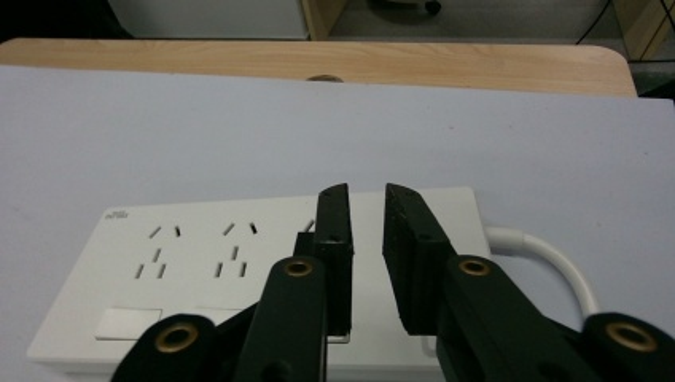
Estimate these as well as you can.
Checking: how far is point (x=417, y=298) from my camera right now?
about 80 mm

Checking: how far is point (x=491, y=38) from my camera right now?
about 1346 mm

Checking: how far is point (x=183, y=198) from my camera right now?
about 236 mm

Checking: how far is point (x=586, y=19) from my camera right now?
about 1331 mm

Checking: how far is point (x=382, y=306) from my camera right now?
about 146 mm

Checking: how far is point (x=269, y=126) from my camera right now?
about 269 mm

